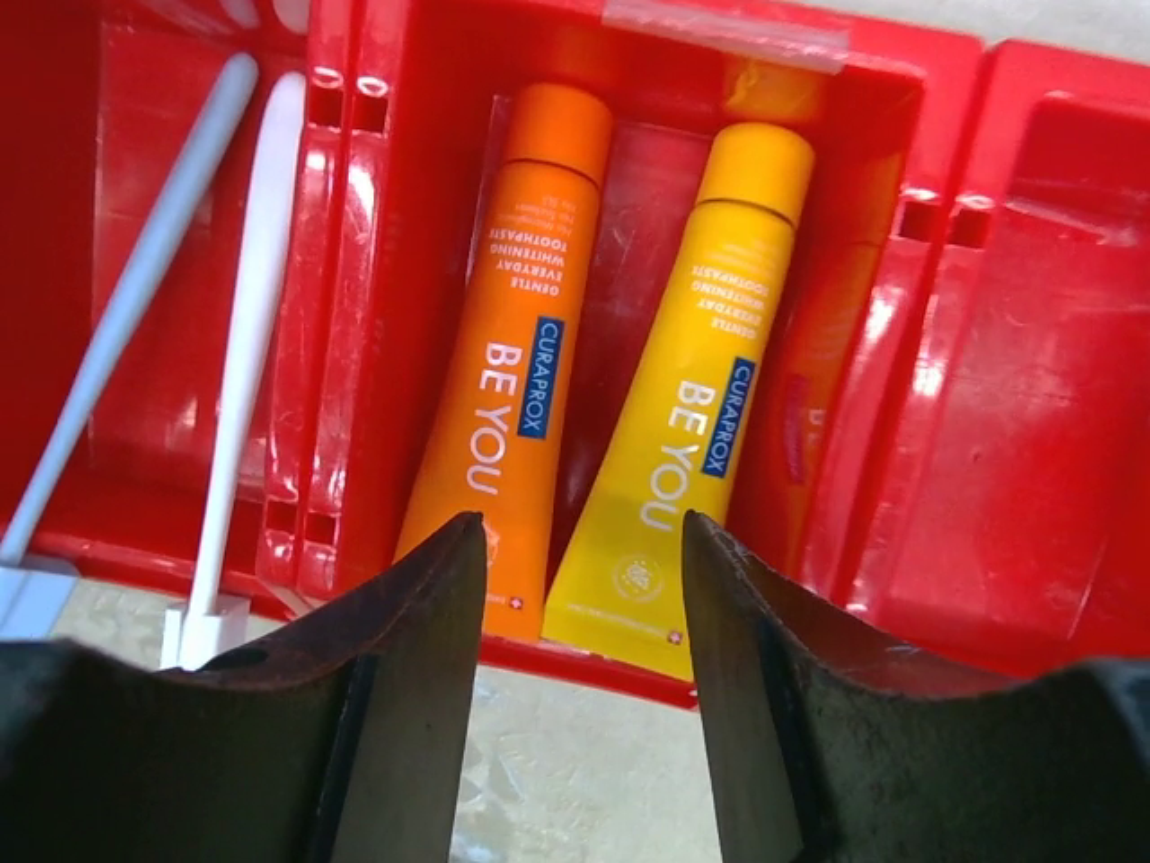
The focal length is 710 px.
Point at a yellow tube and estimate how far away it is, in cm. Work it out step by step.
Pixel: (672, 453)
Endpoints: (614, 659), (741, 125)
Apparent span = sqrt((741 - 614)^2 + (659 - 125)^2) = 549 px
True span: about 14.8 cm
Distance = focal length * true span / apparent span = 710 * 14.8 / 549 = 19.1 cm
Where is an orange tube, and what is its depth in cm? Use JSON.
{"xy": [493, 448], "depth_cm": 18.8}
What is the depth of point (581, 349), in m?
0.222
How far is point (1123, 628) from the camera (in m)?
0.211
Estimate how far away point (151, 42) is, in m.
0.210
